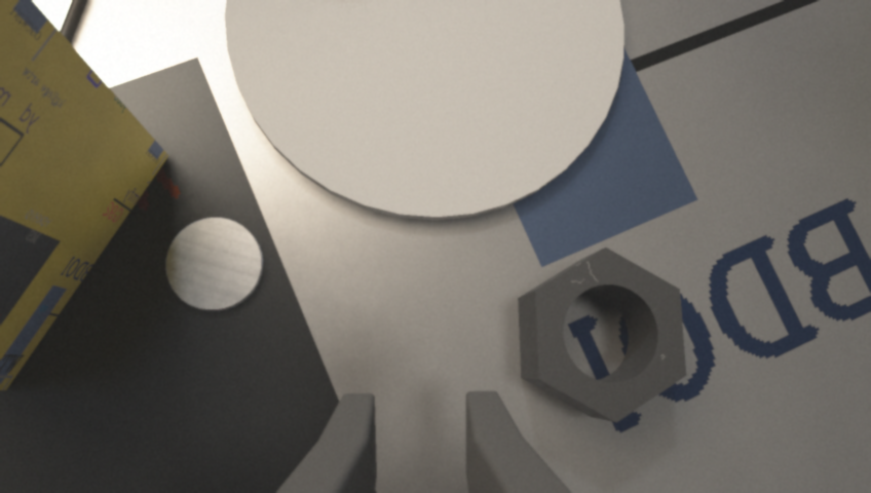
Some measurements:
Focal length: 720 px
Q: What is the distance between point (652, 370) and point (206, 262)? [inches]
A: 3.9
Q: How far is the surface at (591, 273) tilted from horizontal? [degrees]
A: 0
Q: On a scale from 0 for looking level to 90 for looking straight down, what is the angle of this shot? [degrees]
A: 79
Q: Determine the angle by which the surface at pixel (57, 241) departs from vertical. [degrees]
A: 0
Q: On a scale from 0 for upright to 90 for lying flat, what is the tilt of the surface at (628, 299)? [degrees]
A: 0
